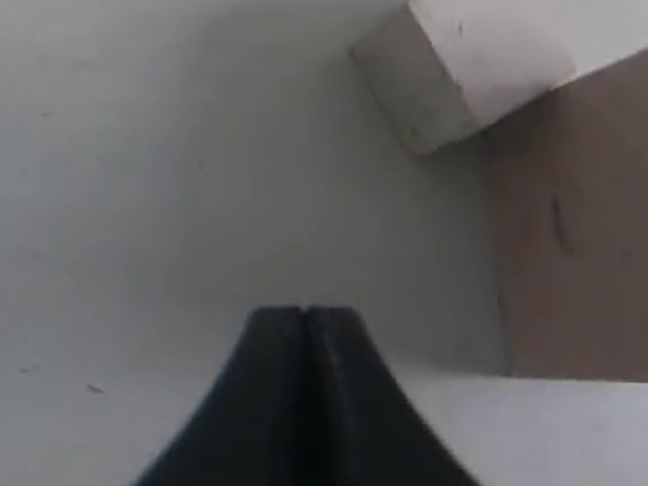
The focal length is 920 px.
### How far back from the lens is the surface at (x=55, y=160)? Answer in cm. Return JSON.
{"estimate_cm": 23.6}

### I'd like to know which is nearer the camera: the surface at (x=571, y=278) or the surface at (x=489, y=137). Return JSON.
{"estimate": "surface at (x=571, y=278)"}

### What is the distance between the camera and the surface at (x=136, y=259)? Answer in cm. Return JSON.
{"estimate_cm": 24.1}

